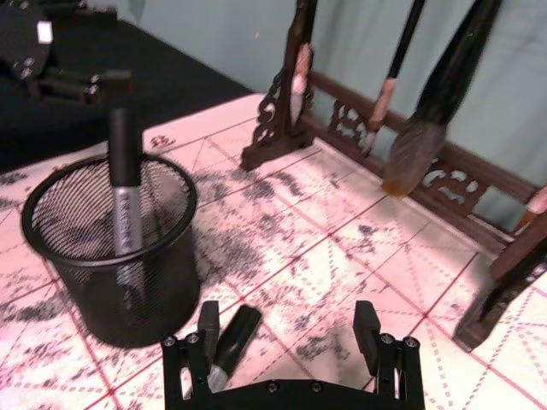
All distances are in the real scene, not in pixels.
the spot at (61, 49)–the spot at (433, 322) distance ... 655 millimetres
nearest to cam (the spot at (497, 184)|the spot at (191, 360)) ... The spot at (191, 360)
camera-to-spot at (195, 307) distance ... 243 millimetres
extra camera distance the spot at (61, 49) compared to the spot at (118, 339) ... 340 millimetres
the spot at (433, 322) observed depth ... 253 millimetres
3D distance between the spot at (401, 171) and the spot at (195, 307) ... 179 millimetres
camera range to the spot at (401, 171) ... 243 millimetres
